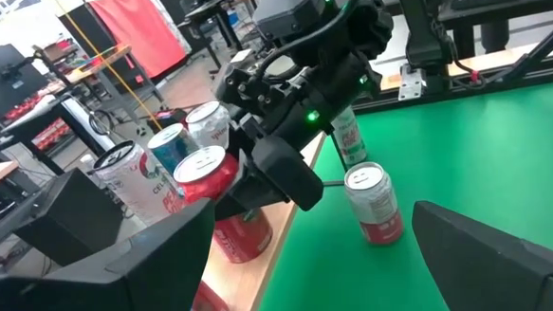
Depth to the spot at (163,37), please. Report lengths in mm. I'd say 5089 millimeters.
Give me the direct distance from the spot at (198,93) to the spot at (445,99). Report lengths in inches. About 148 inches apart.
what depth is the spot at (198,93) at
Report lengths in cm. Close to 409 centimeters.
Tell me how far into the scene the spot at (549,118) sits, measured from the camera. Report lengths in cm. That's 51 centimeters.
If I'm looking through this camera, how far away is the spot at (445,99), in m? Roughly 0.68 meters.
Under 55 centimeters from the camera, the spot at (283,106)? Yep
